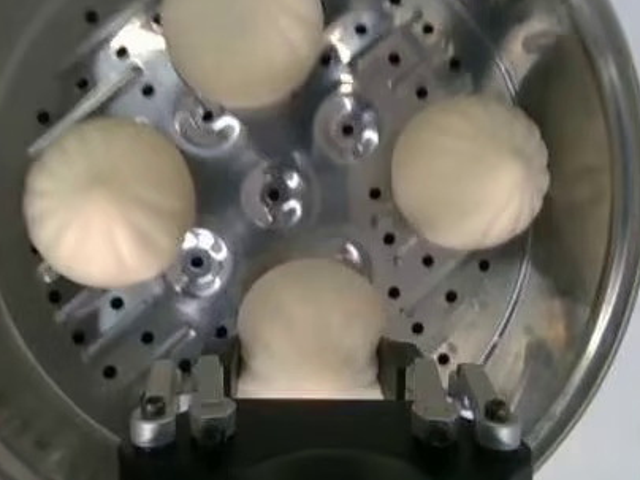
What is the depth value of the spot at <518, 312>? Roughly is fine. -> 278 millimeters
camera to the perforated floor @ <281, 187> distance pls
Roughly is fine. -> 265 millimeters
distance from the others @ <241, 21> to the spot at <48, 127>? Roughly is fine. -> 107 millimeters
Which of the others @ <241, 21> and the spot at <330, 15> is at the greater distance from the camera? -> the spot at <330, 15>
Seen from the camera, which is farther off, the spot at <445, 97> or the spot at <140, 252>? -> the spot at <445, 97>
